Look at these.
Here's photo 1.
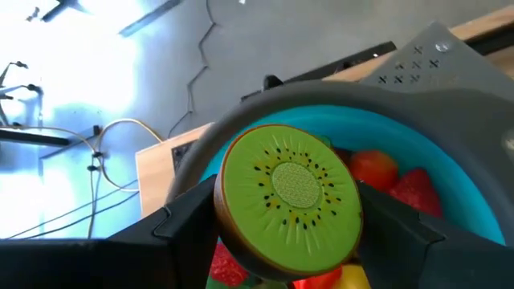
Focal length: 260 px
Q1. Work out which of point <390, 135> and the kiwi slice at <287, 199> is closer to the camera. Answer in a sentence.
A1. The kiwi slice at <287, 199> is closer.

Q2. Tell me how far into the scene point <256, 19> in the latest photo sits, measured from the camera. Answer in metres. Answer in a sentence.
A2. It's 1.423 meters away.

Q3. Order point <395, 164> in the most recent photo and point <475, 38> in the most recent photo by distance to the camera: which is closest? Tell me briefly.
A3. Point <395, 164> in the most recent photo, it seems.

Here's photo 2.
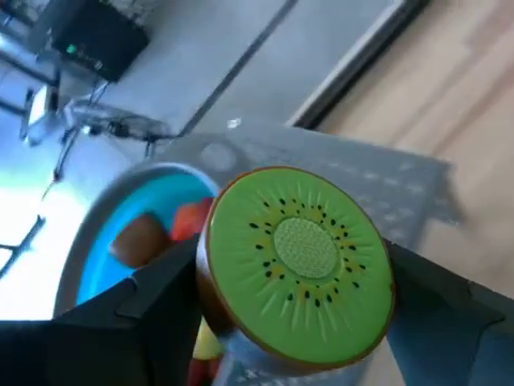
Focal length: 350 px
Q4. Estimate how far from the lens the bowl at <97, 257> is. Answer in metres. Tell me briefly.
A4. 0.306 meters from the camera.

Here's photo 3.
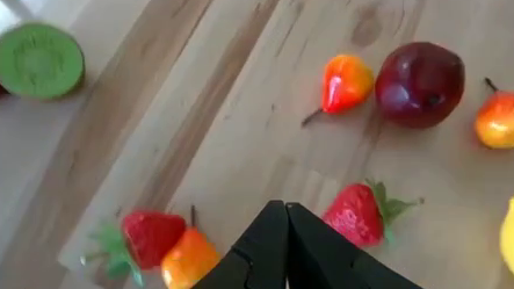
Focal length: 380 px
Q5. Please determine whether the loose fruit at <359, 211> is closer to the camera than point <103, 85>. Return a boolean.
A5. true

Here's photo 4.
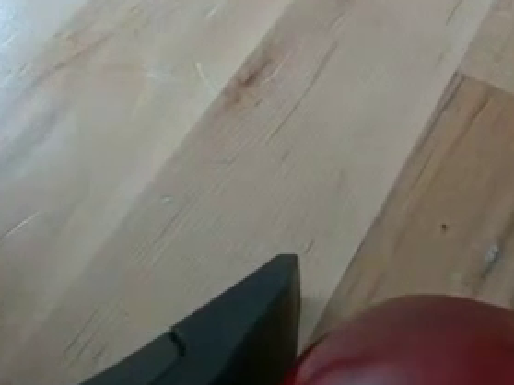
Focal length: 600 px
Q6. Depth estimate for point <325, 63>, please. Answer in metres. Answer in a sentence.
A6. The camera is 0.136 meters from point <325, 63>.

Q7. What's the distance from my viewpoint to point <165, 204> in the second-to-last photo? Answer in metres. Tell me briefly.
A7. Approximately 0.221 meters.

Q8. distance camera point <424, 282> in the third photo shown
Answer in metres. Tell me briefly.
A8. Roughly 0.201 meters from the viewpoint.

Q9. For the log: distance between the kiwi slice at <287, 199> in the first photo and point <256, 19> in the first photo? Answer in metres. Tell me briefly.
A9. ~1.522 meters

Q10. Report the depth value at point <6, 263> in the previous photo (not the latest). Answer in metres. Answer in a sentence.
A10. It's about 0.211 meters away.

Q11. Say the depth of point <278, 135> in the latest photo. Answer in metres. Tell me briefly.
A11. 0.128 meters, roughly.

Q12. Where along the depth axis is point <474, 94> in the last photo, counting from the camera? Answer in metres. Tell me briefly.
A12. 0.128 meters.

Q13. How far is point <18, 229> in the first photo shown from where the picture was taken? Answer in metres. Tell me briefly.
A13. Depth: 2.207 meters.

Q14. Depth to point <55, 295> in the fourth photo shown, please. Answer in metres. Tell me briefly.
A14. About 0.117 meters from the camera.

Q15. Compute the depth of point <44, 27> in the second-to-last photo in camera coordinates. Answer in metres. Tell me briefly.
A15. Depth: 0.228 meters.

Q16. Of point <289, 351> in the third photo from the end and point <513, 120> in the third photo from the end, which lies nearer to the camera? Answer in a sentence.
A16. Point <289, 351> in the third photo from the end is nearer.

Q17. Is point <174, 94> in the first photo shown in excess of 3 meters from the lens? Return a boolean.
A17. false

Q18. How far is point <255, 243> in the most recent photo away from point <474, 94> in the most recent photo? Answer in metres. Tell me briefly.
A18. Roughly 0.059 meters in a straight line.

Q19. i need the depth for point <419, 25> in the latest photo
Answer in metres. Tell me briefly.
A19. 0.139 meters from the camera.

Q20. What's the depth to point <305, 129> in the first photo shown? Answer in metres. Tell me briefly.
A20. Estimated at 0.171 meters.

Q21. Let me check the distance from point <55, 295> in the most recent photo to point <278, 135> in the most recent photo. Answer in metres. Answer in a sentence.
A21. It comes to 0.053 meters.

